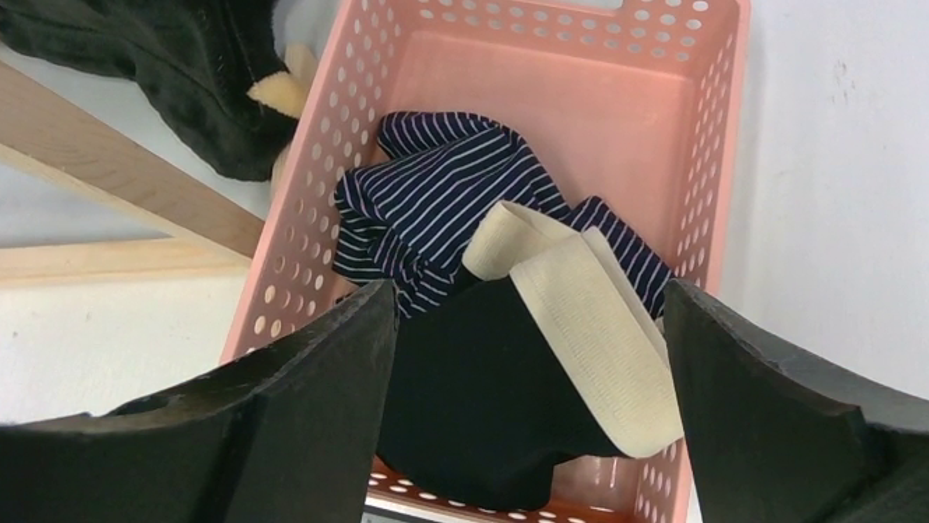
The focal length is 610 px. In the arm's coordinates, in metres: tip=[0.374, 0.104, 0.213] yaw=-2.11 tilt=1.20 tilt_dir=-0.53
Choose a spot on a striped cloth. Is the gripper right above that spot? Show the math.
Striped cloth: at (412, 200)
Going straight down, the gripper lands at: (535, 341)
Offset right in the picture ≈ -0.062 m
Offset up in the picture ≈ 0.075 m
Picture right, in the arm's axes = (cos(yaw), sin(yaw)) = (cos(-2.11), sin(-2.11)) = (-0.513, -0.858)
Picture up, in the arm's axes = (-sin(yaw), cos(yaw)) = (0.858, -0.513)
Move = offset right × picture right + offset up × picture up = -0.062 × (-0.513, -0.858) + 0.075 × (0.858, -0.513) = (0.096, 0.015) m
Target = tip + move = (0.374, 0.104) + (0.096, 0.015) = (0.470, 0.119) m
Length of the move = √(0.096² + 0.015²) = 0.097 m
Lined up (within 0.02 m)? 0.097 ≥ 0.02, so no
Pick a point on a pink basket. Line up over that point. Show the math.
Pink basket: at (613, 81)
Going straight down, the gripper lands at: (535, 341)
Offset right in the picture ≈ 0.050 m
Offset up in the picture ≈ 0.176 m
Picture right, in the arm's axes = (cos(yaw), sin(yaw)) = (cos(-2.11), sin(-2.11)) = (-0.513, -0.858)
Picture up, in the arm's axes = (-sin(yaw), cos(yaw)) = (0.858, -0.513)
Move = offset right × picture right + offset up × picture up = 0.050 × (-0.513, -0.858) + 0.176 × (0.858, -0.513) = (0.125, -0.133) m
Target = tip + move = (0.374, 0.104) + (0.125, -0.133) = (0.499, -0.029) m
Length of the move = √(0.125² + (-0.133)²) = 0.183 m
Already lined up (within 0.02 m)? 0.183 ≥ 0.02, so no
